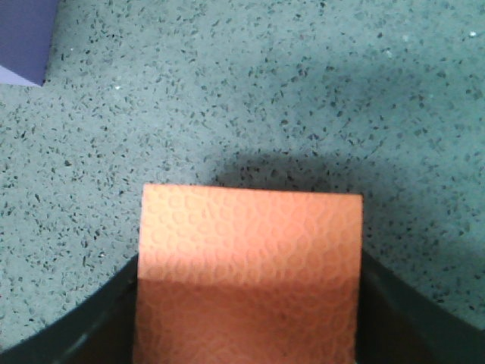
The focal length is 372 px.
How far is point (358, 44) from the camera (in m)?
0.165
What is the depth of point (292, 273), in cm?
9.1
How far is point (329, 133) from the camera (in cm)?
16.2
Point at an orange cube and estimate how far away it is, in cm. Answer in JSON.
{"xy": [249, 277], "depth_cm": 9.0}
